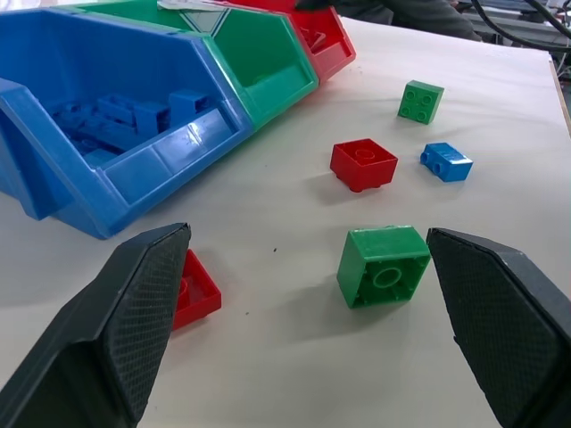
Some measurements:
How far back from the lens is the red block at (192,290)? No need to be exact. ~15 cm
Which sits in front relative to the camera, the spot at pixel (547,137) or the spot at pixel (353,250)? the spot at pixel (353,250)
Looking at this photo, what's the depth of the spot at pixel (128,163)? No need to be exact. ~17 cm
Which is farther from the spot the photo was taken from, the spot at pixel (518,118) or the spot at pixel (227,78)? the spot at pixel (518,118)
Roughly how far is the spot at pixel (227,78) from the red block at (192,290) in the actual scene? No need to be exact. ~14 cm
